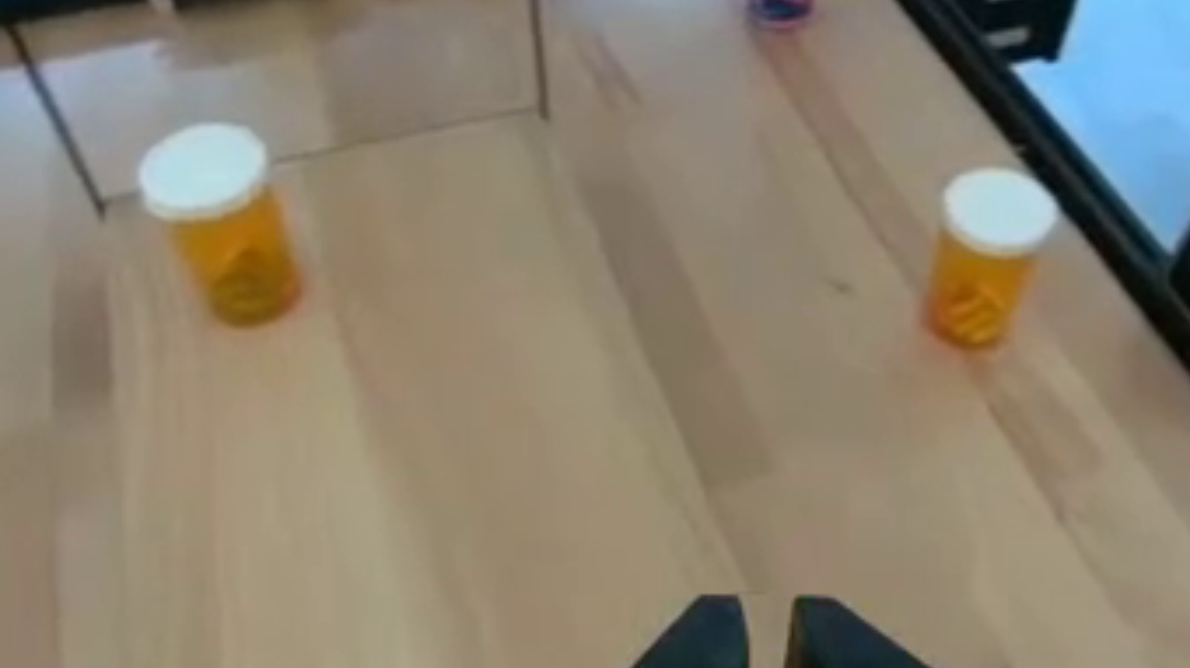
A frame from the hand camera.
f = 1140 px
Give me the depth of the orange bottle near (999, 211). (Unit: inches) approximately 18.2 inches
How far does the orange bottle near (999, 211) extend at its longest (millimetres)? approximately 74 millimetres
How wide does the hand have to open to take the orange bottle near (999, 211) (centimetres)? approximately 4.0 centimetres
